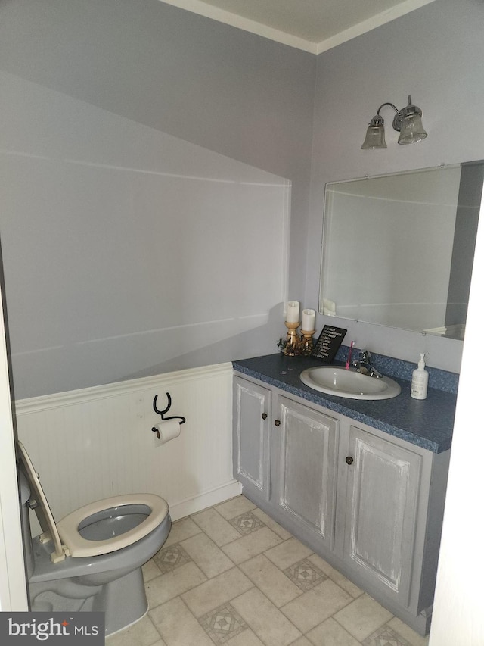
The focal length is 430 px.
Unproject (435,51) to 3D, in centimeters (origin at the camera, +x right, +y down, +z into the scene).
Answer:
(86, -121, 192)

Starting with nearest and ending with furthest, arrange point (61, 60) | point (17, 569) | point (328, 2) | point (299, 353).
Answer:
point (17, 569)
point (61, 60)
point (328, 2)
point (299, 353)

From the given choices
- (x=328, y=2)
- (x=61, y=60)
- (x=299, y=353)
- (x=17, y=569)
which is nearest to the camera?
(x=17, y=569)

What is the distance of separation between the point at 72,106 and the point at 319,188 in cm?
139

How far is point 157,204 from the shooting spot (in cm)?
206

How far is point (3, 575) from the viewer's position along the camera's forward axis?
85 cm

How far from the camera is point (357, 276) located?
2424 millimetres

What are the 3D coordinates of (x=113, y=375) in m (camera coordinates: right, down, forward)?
(-0.62, 0.25, 2.06)

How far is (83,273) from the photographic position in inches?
75.1

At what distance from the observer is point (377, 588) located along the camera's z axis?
5.98ft

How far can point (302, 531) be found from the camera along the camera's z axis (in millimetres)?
2182

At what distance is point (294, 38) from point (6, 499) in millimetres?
2568

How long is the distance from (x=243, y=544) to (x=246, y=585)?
0.27 metres

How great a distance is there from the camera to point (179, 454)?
7.68ft

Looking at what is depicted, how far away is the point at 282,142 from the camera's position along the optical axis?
245cm

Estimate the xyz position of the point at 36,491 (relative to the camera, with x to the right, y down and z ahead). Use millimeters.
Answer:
(-658, 538, 1379)

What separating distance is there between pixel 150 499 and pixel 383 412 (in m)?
1.06

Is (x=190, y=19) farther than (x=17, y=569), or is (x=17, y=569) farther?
(x=190, y=19)

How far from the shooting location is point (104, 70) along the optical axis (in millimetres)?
1845

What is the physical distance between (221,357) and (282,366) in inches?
13.7

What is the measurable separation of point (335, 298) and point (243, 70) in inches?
52.1

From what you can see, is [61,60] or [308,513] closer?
[61,60]

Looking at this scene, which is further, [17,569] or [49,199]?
[49,199]
